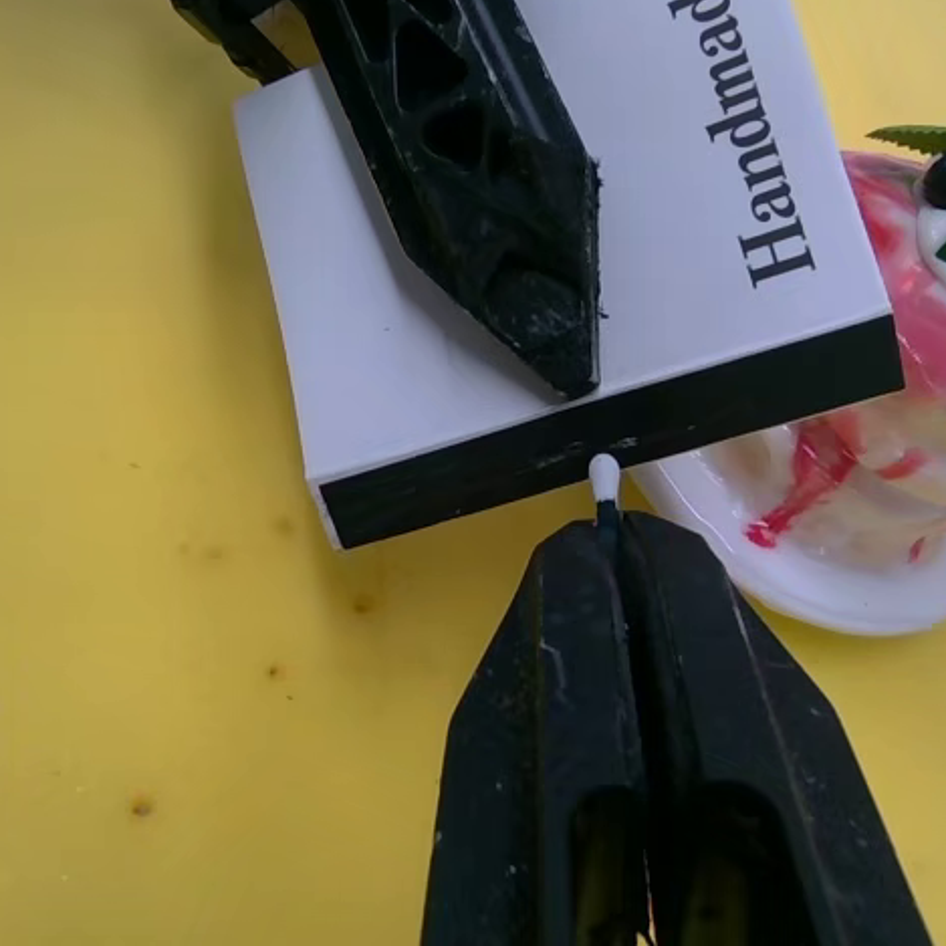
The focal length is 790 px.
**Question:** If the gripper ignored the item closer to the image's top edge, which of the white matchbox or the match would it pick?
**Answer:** the match

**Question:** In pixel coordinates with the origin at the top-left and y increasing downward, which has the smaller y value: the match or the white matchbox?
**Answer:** the white matchbox

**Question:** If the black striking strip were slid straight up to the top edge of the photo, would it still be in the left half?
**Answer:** no

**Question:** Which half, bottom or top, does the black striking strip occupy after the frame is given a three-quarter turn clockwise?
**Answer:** top

